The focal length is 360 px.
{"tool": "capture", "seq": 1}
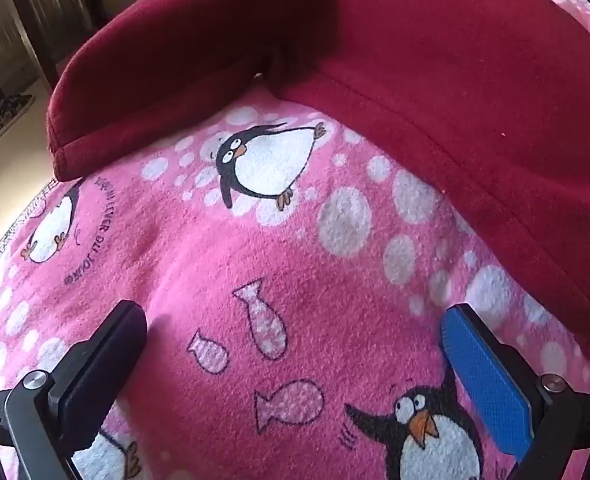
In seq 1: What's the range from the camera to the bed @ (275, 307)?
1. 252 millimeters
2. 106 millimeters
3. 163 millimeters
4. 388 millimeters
2. 106 millimeters
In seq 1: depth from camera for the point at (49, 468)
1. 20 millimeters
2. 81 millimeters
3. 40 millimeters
3. 40 millimeters
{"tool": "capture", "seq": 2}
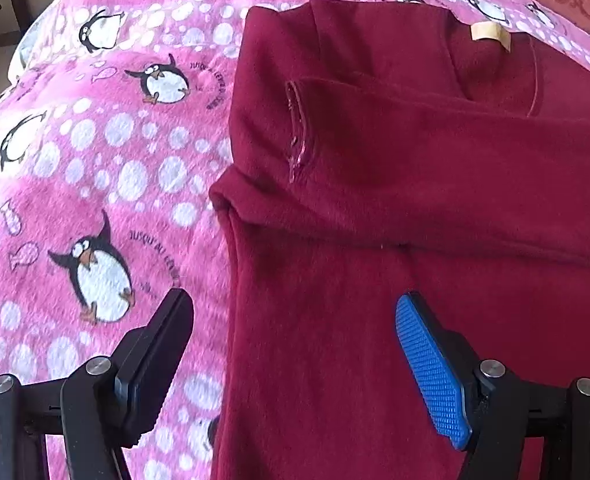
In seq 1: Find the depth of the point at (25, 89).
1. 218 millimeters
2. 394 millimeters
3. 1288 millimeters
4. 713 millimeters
3. 1288 millimeters
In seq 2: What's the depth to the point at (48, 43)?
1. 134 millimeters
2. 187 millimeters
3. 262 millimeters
3. 262 millimeters
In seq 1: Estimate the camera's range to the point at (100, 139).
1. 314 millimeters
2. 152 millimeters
2. 152 millimeters
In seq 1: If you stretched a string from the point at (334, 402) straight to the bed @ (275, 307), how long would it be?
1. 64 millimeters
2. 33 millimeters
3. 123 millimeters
2. 33 millimeters
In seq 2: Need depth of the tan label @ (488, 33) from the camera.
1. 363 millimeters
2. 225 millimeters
2. 225 millimeters
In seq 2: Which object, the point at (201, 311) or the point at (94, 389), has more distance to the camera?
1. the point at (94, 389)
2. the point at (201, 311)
2. the point at (201, 311)
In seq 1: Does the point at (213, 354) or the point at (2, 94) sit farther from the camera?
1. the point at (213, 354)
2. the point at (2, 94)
2. the point at (2, 94)
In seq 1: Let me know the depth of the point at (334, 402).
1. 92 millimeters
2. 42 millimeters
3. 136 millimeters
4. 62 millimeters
1. 92 millimeters
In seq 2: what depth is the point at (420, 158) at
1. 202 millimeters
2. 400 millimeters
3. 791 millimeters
1. 202 millimeters
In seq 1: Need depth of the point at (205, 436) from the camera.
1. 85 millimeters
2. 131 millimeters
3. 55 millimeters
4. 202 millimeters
1. 85 millimeters
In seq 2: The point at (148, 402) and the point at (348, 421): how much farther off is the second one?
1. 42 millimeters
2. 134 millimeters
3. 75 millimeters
3. 75 millimeters
